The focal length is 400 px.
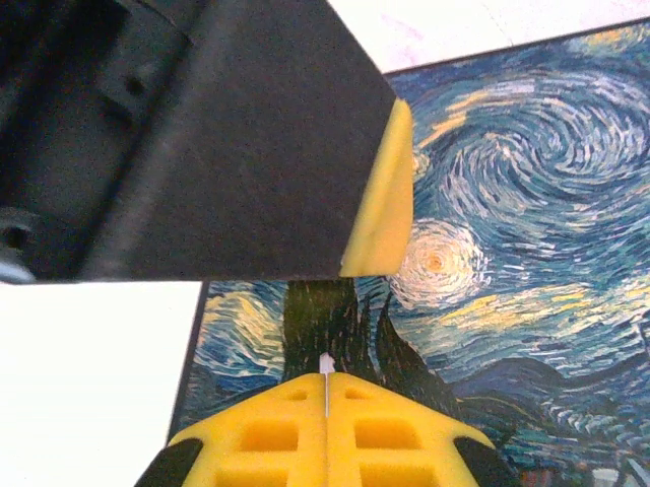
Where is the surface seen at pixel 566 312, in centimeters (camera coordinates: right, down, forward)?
(6.8, 1.9, 11.0)

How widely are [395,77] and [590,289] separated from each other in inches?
4.39

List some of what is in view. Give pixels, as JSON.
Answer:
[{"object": "key", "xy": [326, 365]}]

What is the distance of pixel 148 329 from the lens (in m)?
0.19

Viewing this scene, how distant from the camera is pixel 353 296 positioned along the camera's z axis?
0.439 feet

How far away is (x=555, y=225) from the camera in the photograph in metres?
0.12

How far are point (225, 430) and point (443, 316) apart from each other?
77 millimetres

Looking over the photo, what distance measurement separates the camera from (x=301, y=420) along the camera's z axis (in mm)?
69

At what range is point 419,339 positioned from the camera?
121 mm

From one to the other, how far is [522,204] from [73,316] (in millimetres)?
224

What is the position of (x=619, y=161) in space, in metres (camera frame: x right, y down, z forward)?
(0.092, -0.026, 0.122)

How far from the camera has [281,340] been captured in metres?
0.14

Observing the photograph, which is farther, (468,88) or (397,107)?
(468,88)

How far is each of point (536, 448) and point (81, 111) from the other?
0.395 feet

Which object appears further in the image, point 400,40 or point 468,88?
point 400,40

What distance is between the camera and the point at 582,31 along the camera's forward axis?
0.15m

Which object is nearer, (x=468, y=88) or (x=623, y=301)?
(x=623, y=301)

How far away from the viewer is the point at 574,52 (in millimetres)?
144
